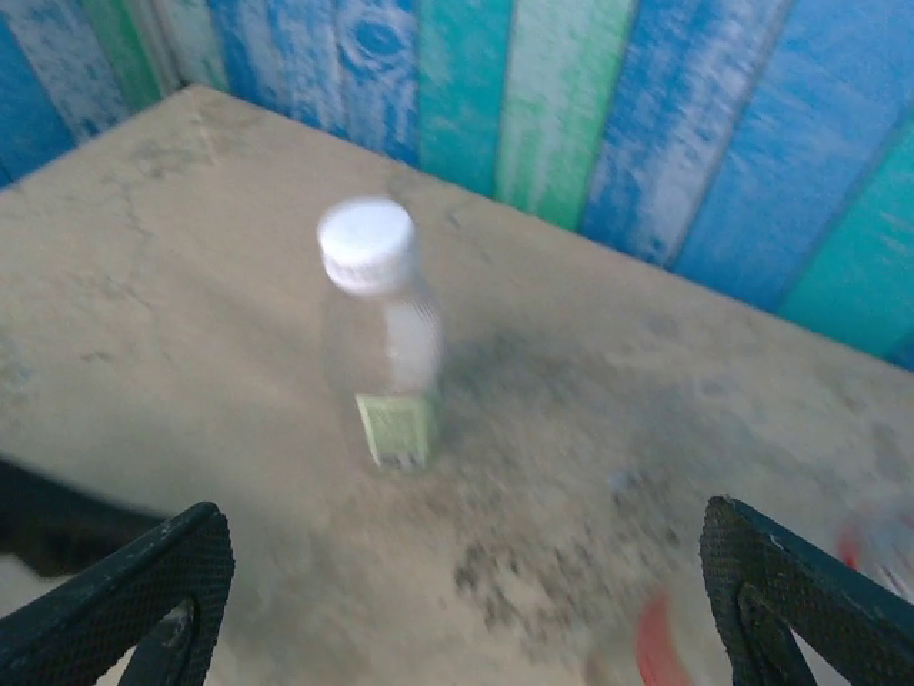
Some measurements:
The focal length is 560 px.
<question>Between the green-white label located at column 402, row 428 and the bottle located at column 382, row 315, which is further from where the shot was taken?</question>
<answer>green-white label</answer>
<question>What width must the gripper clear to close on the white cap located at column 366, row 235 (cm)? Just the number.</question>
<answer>3.8</answer>
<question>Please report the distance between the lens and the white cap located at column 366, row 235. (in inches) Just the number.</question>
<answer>9.0</answer>
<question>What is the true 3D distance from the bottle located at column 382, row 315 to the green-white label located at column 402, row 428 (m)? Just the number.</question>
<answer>0.077</answer>
